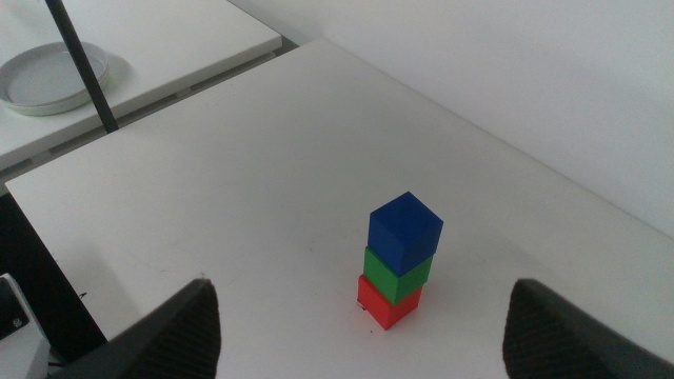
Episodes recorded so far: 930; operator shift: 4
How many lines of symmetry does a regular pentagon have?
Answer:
A regular pentagon has five lines of symmetry.
Tell me which of pixel <647, 21> and pixel <196, 143> is more distant from the lens.
Answer:
pixel <196, 143>
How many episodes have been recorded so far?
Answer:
930 episodes have been recorded so far.
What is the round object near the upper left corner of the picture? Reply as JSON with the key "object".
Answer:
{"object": "shallow round plate or dish"}
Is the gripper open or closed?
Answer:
The gripper is open.
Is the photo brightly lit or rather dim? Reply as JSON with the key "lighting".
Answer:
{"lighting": "rather dim"}
